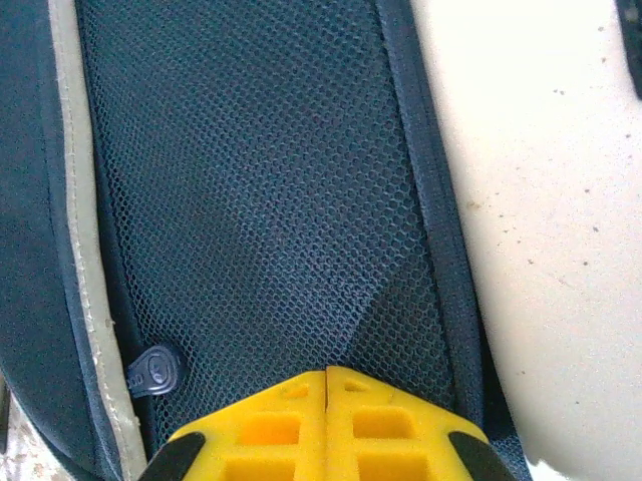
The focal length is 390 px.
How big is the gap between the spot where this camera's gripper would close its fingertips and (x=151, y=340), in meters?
0.055

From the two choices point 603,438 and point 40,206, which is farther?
point 40,206

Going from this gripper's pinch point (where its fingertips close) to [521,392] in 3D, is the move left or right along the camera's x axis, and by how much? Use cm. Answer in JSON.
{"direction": "right", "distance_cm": 3.8}

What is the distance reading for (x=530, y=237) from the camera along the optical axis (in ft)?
0.233

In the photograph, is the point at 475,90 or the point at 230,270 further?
the point at 230,270

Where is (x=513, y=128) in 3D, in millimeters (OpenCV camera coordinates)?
(34, -20, 70)

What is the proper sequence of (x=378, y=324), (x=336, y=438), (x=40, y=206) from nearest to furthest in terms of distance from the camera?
(x=336, y=438)
(x=378, y=324)
(x=40, y=206)

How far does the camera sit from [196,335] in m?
0.106

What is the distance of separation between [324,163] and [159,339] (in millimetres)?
71

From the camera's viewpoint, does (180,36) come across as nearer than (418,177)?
No

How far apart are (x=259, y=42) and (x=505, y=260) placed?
0.071m

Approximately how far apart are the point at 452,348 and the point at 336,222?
0.115 feet

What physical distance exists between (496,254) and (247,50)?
71mm

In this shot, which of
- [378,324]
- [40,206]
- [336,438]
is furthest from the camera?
[40,206]

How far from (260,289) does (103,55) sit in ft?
0.278

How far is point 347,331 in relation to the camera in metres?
0.086

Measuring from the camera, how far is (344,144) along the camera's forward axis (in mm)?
84

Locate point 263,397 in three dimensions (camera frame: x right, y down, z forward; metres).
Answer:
(-0.012, 0.031, 0.076)

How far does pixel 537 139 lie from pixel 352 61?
0.128ft

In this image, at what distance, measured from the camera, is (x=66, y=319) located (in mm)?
122

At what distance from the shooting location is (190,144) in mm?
101

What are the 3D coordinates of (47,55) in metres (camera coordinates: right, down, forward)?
(-0.082, -0.055, 0.115)

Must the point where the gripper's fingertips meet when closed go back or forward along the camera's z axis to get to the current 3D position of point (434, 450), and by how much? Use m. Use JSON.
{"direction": "back", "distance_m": 0.035}

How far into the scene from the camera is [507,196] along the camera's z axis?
0.235ft

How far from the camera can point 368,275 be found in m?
0.083

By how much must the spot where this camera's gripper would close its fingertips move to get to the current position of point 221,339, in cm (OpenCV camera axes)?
(-2.8, -1.0, 1.0)

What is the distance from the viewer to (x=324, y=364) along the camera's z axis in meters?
0.090
